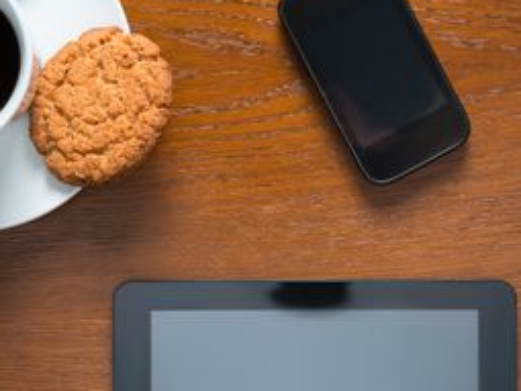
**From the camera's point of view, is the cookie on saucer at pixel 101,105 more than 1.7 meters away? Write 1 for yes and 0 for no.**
0

